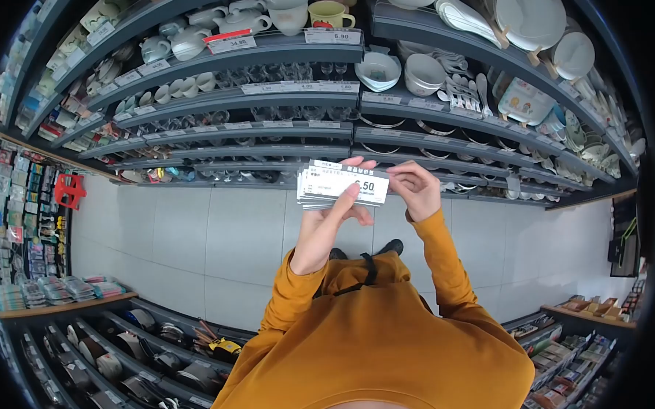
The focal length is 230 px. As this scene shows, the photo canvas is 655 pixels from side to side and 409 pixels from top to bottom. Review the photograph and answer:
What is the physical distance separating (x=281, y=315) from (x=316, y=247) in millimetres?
173

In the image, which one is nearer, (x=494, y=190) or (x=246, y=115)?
(x=246, y=115)

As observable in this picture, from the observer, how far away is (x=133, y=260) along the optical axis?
5.021 ft

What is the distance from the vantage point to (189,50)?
0.331m

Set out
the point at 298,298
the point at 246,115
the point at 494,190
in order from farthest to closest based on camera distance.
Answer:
the point at 494,190
the point at 246,115
the point at 298,298

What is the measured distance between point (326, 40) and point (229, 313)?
179.1 cm

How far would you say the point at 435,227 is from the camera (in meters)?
0.333

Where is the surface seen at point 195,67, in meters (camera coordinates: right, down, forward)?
(-0.380, -0.408, 0.485)

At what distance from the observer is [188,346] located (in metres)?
1.202

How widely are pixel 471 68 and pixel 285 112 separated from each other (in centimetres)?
67.2

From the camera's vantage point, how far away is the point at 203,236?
1.516 meters

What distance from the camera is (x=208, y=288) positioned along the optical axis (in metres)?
1.481

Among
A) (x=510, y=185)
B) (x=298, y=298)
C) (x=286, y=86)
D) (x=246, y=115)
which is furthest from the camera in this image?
(x=510, y=185)

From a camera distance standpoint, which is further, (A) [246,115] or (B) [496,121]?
(A) [246,115]

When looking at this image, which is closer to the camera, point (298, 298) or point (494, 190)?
point (298, 298)

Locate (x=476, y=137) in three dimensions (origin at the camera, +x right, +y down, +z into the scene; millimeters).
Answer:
(602, -269, 727)

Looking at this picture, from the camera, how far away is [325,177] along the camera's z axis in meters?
0.255

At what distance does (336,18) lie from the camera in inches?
11.93

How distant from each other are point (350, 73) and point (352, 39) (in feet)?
0.641

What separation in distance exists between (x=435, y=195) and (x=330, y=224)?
0.186 meters

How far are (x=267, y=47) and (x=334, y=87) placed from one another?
19.4cm

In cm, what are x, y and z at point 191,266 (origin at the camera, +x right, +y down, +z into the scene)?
(-105.4, 49.0, 147.4)

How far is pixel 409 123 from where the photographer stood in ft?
2.406
